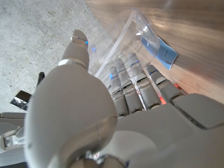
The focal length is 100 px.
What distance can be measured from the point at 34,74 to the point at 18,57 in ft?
0.415

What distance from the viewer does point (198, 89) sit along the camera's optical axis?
156 mm

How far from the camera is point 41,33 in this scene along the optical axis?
2.148 feet

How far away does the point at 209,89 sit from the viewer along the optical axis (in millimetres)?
130

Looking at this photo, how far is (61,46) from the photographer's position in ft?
2.370

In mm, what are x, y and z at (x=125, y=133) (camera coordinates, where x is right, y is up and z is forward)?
(8, -27, 60)

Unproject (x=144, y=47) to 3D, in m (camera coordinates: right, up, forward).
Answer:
(0.040, 0.040, 0.123)

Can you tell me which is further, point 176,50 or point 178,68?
point 178,68

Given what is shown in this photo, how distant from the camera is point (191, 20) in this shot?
0.086 m

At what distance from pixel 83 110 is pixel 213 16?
0.102 meters

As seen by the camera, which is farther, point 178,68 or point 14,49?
point 14,49

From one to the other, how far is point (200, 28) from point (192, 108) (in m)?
0.065

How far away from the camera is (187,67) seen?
140mm

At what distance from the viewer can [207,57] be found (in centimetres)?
9.8

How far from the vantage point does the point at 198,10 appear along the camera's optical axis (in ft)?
0.248

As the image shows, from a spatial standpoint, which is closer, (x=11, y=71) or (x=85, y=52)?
(x=85, y=52)

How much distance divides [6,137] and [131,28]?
239 millimetres
